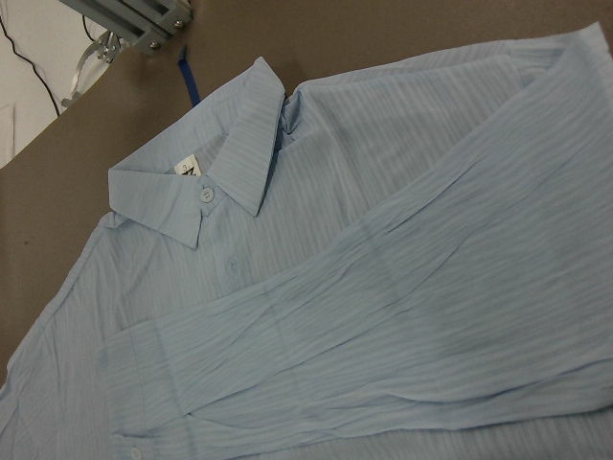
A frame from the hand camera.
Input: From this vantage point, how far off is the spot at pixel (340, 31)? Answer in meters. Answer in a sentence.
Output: Seen from the camera, the spot at pixel (340, 31) lies at a depth of 0.338 m.
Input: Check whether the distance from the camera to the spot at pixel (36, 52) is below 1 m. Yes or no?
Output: yes
